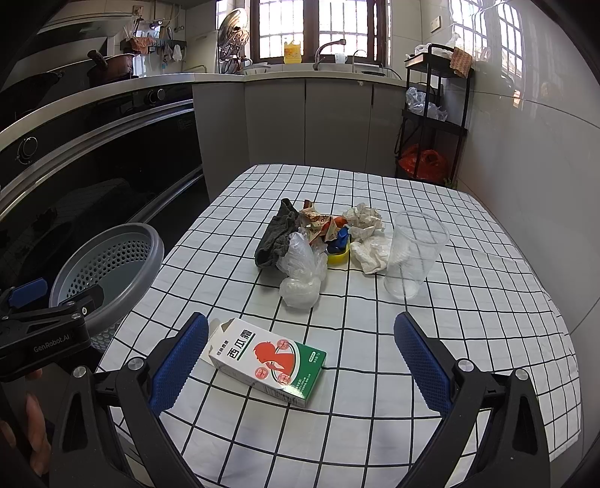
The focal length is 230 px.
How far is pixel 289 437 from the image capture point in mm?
153

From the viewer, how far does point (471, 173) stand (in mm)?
673

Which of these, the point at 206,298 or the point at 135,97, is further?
the point at 135,97

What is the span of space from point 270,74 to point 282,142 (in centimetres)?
42.1

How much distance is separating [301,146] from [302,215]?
3.555ft

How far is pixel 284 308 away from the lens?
0.267 m

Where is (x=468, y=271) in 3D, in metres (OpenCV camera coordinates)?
(0.275, 0.024, 0.306)

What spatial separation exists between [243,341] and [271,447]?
10.4cm

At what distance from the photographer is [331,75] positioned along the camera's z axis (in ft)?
3.015

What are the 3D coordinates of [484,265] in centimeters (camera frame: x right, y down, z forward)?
(32.4, 1.6, 31.4)

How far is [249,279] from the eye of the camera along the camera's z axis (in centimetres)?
30.2

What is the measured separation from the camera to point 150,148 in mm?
557

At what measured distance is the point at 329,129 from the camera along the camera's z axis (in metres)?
1.132

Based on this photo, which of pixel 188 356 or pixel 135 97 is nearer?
pixel 188 356

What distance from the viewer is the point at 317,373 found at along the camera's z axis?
0.180 meters

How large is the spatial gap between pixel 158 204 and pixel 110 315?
560 millimetres

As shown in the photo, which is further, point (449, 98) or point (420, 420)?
point (449, 98)
